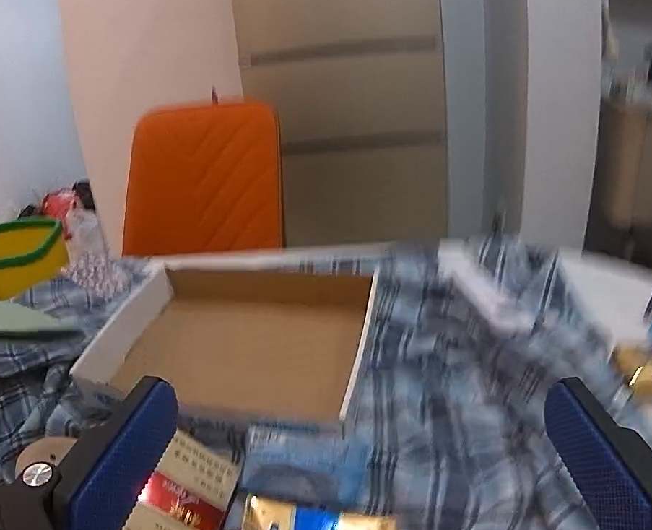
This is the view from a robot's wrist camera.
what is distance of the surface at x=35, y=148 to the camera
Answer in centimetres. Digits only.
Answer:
268.5
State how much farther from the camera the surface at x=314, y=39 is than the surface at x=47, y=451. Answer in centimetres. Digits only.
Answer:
74.7
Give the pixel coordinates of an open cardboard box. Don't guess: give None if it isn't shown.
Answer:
x=246, y=342
